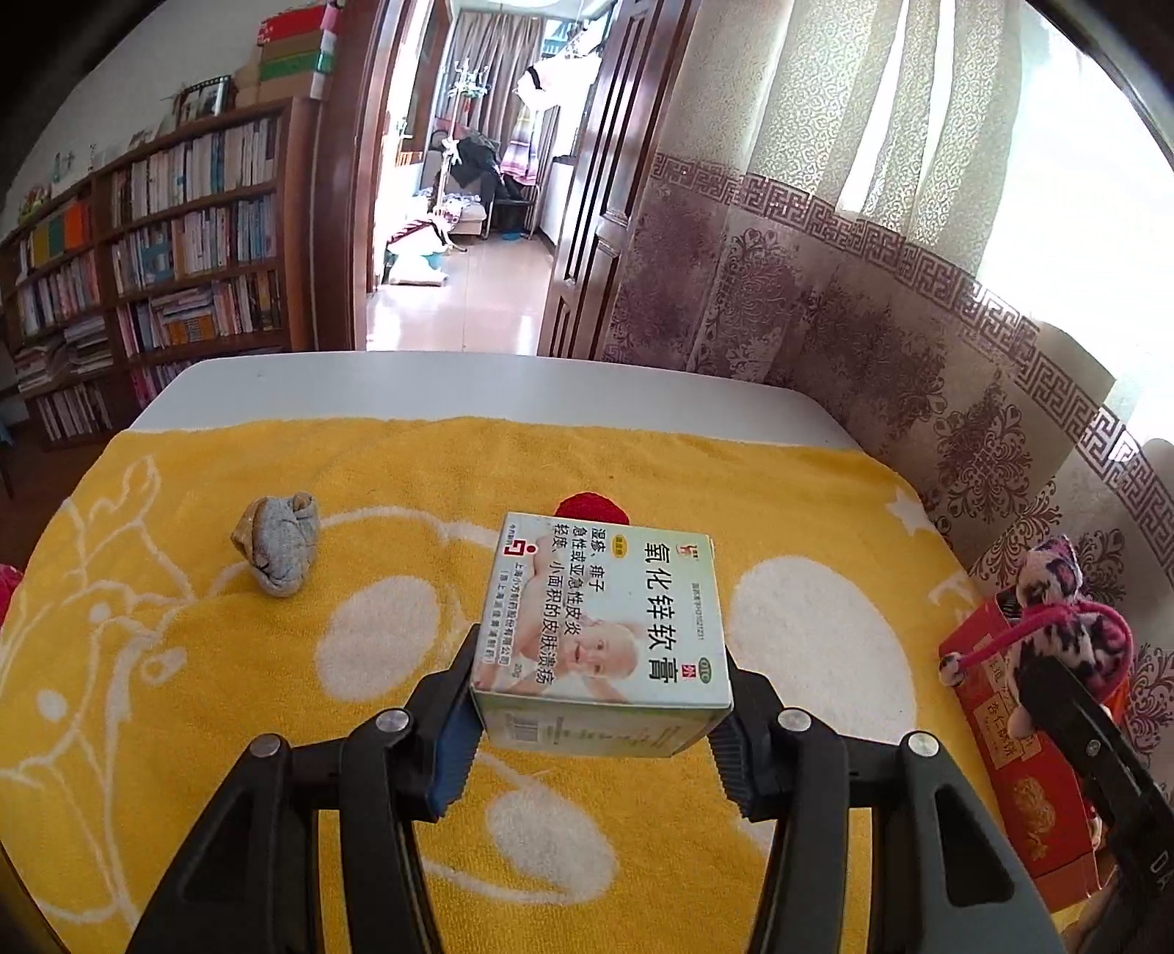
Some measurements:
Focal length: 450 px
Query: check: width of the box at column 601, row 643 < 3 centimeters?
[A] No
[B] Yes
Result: A
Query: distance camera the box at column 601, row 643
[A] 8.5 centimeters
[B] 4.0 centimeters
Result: A
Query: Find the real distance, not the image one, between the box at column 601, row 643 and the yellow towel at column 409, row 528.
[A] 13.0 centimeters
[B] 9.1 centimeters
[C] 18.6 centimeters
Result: C
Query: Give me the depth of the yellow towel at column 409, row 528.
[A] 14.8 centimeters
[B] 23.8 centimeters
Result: B
